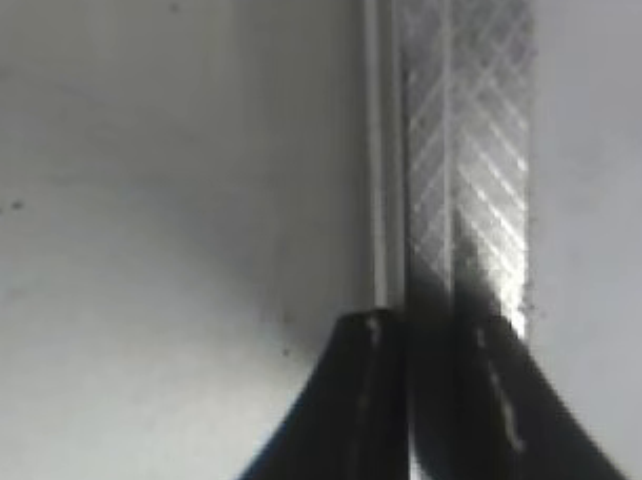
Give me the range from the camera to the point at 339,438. 9.1 centimetres
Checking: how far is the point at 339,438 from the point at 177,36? 5.7 centimetres
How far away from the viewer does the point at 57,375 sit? 13.9 centimetres
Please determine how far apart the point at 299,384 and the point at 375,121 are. 3.9 centimetres
